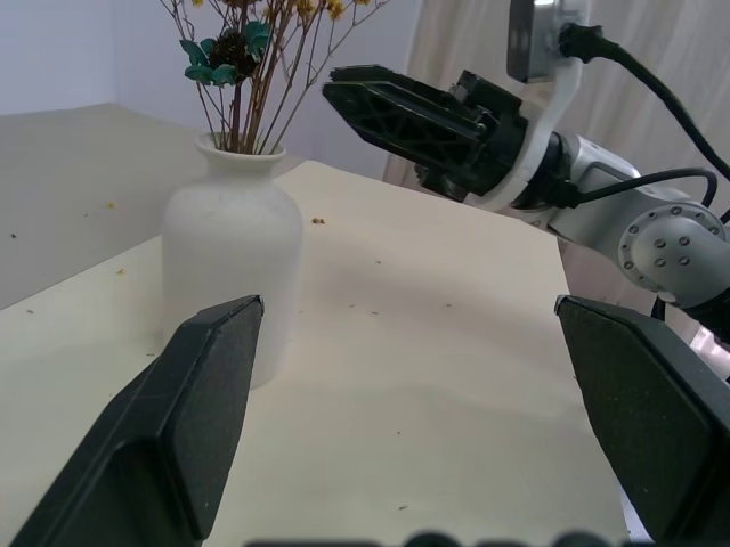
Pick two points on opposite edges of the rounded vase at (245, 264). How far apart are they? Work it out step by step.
True span ≈ 7.2 cm
Opposite edges: (162, 251), (298, 273)
Span in the image = √((298 - 162)² + (273 - 251)²) = 138 px
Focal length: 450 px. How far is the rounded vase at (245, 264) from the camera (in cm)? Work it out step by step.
Depth = focal length · true span / span in the image = 450 · 7.2 / 138 = 23.5 cm
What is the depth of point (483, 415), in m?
0.29
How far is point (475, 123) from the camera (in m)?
0.23
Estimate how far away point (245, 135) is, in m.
0.23
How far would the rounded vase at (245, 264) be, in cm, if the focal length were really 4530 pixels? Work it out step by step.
Depth = focal length · true span / span in the image = 4530 · 7.2 / 138 = 236.3 cm
